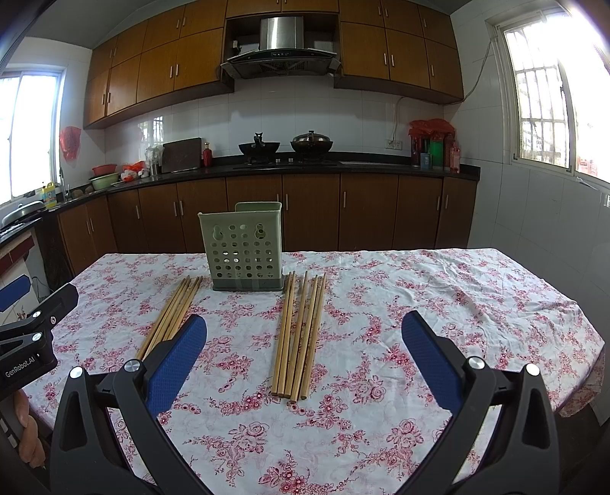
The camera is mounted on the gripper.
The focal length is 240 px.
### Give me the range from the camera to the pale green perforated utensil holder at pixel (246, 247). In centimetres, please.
Approximately 36.8 cm.

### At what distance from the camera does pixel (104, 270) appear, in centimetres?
It's 43.7 cm away.

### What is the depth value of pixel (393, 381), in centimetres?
The depth is 21.9 cm.

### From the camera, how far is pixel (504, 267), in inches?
It's 18.0 in away.

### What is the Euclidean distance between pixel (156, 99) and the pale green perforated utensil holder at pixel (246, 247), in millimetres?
Estimated: 2004 mm.

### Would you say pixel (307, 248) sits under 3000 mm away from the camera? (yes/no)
Yes.

